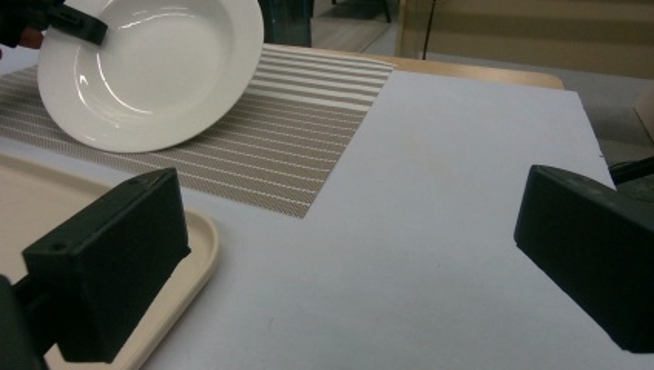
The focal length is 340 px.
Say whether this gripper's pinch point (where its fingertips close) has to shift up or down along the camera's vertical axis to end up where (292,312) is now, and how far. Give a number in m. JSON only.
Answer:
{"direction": "down", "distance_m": 0.058}

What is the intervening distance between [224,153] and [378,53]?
2.296m

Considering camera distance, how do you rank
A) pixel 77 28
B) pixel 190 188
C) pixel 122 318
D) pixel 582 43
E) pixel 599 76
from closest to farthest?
pixel 122 318 < pixel 190 188 < pixel 77 28 < pixel 582 43 < pixel 599 76

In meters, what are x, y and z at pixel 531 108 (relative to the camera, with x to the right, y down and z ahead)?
(0.198, -0.073, 0.321)

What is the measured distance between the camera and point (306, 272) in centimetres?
18.6

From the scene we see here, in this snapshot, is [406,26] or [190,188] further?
[406,26]

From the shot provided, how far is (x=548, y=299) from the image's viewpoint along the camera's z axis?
6.56 inches

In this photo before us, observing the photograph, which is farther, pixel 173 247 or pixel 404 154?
pixel 404 154

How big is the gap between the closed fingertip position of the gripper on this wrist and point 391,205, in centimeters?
11.7

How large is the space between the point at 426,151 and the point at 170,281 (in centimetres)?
20.4

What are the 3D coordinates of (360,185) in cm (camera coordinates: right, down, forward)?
(2.4, 0.1, 24.1)

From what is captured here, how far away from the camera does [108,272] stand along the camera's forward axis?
6.2 centimetres

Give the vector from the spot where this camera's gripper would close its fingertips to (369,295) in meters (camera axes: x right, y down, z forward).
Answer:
(0.013, 0.051, 0.061)

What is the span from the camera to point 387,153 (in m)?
0.270

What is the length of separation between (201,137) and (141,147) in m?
0.049

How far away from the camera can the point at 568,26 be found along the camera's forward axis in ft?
3.955

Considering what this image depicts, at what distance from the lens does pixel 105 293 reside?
61mm

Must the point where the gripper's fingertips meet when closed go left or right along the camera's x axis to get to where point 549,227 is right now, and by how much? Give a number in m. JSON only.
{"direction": "right", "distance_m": 0.043}

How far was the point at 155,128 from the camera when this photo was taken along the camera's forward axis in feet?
0.961

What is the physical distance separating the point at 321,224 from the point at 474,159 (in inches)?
5.32

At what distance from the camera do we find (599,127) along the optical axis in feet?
5.275

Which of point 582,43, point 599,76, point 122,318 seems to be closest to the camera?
point 122,318

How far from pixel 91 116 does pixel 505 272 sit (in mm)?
347

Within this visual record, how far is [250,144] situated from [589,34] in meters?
1.458

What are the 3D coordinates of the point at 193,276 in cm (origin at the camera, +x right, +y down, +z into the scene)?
(-7.3, 5.0, 18.3)

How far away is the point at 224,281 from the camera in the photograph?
0.183m

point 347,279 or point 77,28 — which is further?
point 77,28
